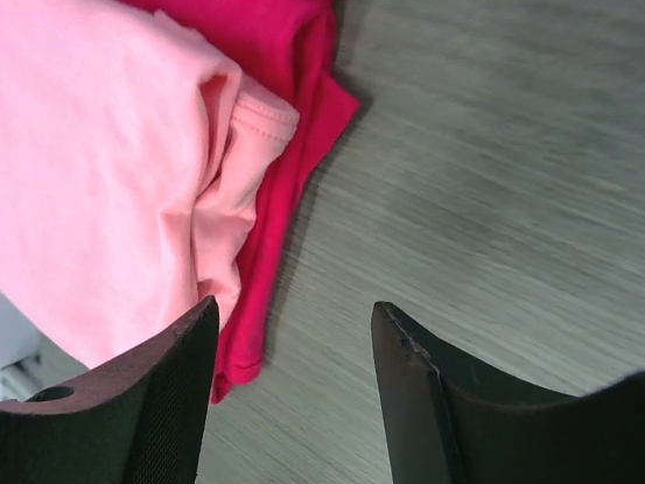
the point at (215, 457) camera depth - 303 millimeters.
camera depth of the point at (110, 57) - 174 millimeters.
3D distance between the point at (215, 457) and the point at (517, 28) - 297 millimeters.
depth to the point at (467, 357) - 99 millimeters.
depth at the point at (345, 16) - 177 millimeters.
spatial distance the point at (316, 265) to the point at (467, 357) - 123 millimeters.
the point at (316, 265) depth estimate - 216 millimeters.
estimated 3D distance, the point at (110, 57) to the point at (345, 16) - 92 millimeters.
